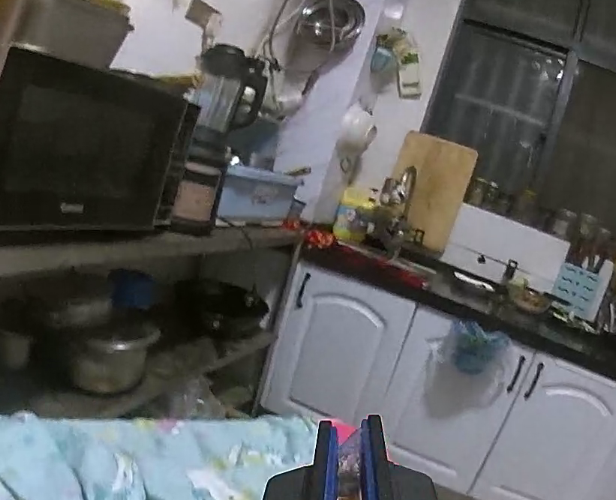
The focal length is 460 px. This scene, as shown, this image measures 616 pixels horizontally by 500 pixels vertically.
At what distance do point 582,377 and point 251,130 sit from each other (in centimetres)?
129.1

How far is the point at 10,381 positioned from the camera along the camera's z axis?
809 millimetres

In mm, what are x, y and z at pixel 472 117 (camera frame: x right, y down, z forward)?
(759, -653, 2047)

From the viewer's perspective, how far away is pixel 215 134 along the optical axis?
3.412ft

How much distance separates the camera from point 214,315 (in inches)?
53.68

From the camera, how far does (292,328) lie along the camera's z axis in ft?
5.26

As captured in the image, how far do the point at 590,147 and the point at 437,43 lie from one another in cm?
83.2

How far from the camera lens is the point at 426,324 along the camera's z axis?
1424 mm

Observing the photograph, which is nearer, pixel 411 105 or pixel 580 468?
pixel 580 468

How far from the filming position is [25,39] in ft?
1.73

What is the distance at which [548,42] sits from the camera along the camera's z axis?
1.85 metres

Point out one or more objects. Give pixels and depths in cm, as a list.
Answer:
- crumpled light blue cloth [42,496]: 37.4 cm

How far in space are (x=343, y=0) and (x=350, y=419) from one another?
1597 millimetres

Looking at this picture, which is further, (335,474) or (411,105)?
(411,105)

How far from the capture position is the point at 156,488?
0.46m

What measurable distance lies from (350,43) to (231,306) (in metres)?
1.12

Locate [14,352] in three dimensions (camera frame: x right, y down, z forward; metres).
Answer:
(-0.630, 0.189, 0.827)

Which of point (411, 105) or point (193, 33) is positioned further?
point (411, 105)
